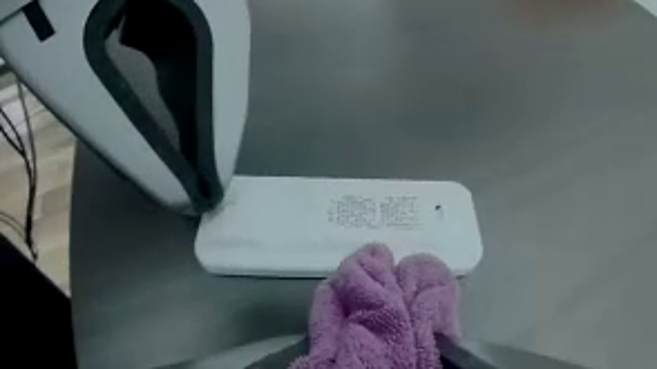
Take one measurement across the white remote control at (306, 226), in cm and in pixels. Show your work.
Real size ≈ 12.6 cm
Edges: (200, 226), (477, 226)
Apparent size = 477 - 200 = 277 px
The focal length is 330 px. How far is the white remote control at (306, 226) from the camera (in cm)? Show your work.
Depth = focal length × real size / apparent size = 330 × 12.6 / 277 = 15.0 cm
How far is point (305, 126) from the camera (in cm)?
20.7
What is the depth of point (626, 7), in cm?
44.3
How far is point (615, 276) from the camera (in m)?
0.164
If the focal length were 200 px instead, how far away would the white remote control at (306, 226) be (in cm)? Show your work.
Depth = focal length × real size / apparent size = 200 × 12.6 / 277 = 9.1 cm
